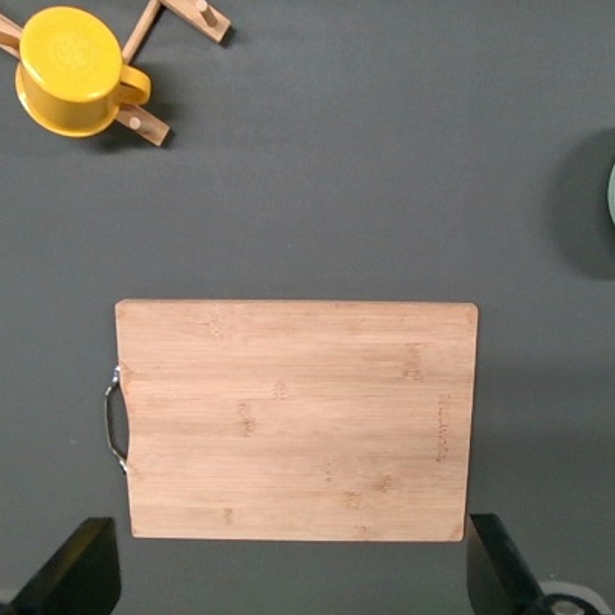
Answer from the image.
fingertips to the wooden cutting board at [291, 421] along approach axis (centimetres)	40.3
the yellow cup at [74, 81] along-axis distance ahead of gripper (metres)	0.274
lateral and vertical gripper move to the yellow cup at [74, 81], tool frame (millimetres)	left 171, up 213
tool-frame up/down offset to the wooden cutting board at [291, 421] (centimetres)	down 6.2
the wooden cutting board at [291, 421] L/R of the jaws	left
